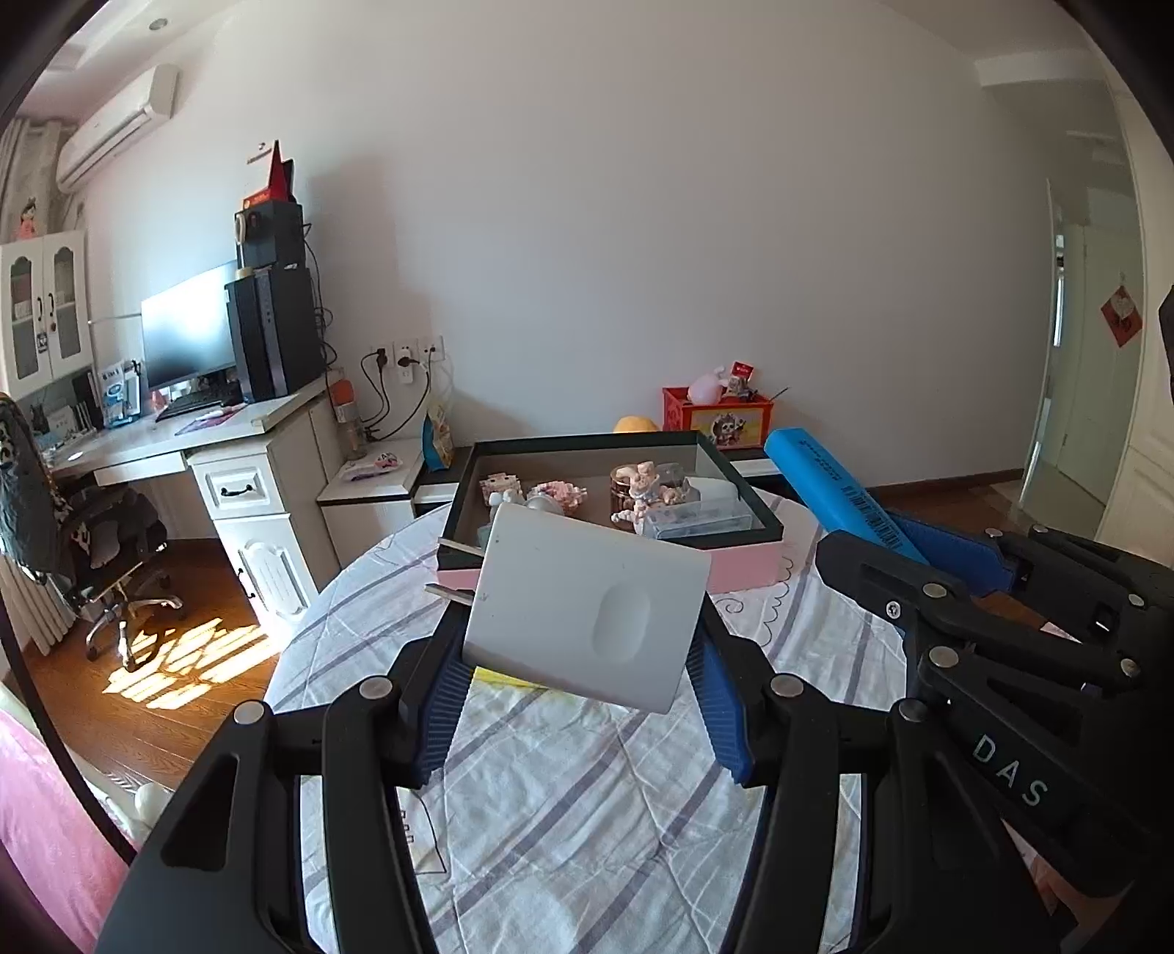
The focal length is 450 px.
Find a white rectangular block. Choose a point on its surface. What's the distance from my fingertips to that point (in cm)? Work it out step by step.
Where the fingertips would meet: at (575, 600), depth ≈ 13.1 cm
White rectangular block: at (587, 607), depth ≈ 9.5 cm
Forward = object depth - fingertip depth = 9.5 - 13.1 = -3.6 cm
Right of the fingertips ≈ 0.3 cm
Down from the fingertips ≈ -0.8 cm
Straight-line distance = √(forward² + right² + down²) = √((-3.6)² + 0.3² + (-0.8)²) = 3.7 cm
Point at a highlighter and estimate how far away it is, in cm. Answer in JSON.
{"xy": [838, 485], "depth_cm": 13.6}
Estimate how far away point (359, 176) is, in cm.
111.2
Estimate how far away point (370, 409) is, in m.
1.429
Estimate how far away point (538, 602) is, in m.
0.095
